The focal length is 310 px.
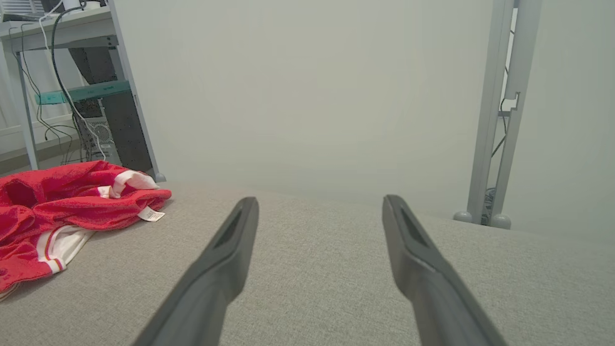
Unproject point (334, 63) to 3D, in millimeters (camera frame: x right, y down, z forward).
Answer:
(60, -240, 682)

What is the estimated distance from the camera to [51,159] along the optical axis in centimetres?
231.1

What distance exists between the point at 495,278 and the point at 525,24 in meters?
0.47

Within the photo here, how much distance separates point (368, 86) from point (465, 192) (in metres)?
0.31

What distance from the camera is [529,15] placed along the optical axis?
51.0cm

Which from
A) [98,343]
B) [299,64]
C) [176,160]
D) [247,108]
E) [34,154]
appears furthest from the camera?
[34,154]

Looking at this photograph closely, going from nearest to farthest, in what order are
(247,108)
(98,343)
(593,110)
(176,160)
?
1. (98,343)
2. (593,110)
3. (247,108)
4. (176,160)

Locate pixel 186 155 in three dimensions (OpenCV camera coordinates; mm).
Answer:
(-384, -56, 992)

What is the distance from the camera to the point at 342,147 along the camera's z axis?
74.6 cm

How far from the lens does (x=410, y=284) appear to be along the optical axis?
7.9cm

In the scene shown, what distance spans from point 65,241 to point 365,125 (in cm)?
57.3

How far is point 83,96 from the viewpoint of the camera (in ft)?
4.91

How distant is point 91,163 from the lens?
0.48 meters

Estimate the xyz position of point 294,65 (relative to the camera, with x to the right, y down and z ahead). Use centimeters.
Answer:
(-3.0, -24.9, 72.3)

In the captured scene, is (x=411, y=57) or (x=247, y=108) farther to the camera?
(x=247, y=108)

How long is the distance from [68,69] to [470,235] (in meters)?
3.12

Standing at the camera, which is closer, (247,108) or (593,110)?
(593,110)

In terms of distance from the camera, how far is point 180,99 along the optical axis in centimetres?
91.8

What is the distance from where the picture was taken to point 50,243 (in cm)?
39.3

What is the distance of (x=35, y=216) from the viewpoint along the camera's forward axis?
0.39 m

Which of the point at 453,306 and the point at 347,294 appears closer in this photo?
the point at 453,306

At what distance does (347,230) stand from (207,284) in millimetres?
336

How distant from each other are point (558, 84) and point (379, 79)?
321 mm
